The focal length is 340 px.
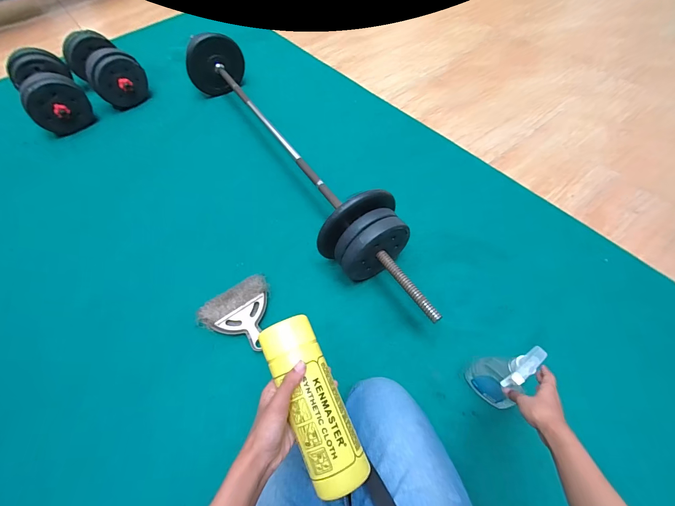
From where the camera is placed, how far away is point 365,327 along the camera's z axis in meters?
0.78

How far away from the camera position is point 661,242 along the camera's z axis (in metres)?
0.90

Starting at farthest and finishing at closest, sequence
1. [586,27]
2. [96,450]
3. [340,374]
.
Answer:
[586,27]
[96,450]
[340,374]

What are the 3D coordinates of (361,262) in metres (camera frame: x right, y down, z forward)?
(0.055, 0.022, 0.758)

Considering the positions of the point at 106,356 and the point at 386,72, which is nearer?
the point at 106,356

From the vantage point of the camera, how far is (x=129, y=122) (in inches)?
50.60

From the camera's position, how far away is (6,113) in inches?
47.75

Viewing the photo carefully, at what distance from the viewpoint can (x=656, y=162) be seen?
3.426ft

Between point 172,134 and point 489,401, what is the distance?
4.316 feet

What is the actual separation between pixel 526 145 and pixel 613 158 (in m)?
0.26

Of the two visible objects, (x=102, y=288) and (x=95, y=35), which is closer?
(x=102, y=288)

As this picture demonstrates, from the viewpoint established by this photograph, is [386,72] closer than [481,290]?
No

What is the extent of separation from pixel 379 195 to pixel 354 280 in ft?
0.73

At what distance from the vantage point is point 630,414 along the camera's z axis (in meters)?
0.75

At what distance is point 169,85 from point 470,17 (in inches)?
53.35

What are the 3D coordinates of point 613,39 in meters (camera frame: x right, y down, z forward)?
(1.147, -0.886, 1.394)

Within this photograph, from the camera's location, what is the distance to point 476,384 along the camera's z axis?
2.264 ft

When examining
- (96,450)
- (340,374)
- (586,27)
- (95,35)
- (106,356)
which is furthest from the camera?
(586,27)

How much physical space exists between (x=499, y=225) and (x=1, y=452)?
52.48 inches

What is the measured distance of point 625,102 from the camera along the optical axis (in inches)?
46.92

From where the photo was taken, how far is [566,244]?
894mm

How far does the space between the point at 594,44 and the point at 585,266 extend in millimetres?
1121

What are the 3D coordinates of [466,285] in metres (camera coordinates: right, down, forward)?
(0.333, 0.084, 0.865)
